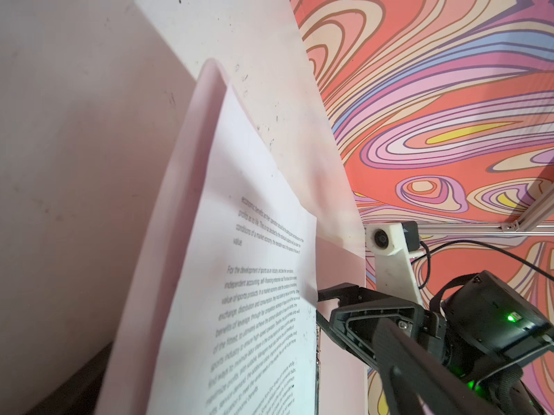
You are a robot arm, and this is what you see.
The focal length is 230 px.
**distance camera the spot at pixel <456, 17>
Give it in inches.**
about 13.1 in

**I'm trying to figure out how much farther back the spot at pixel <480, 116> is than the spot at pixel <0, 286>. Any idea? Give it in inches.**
about 16.3 in

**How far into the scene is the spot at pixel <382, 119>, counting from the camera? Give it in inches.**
about 19.5 in

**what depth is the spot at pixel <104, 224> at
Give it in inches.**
about 3.2 in

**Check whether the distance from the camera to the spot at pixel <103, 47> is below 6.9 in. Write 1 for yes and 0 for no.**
1

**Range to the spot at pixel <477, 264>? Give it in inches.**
about 31.8 in

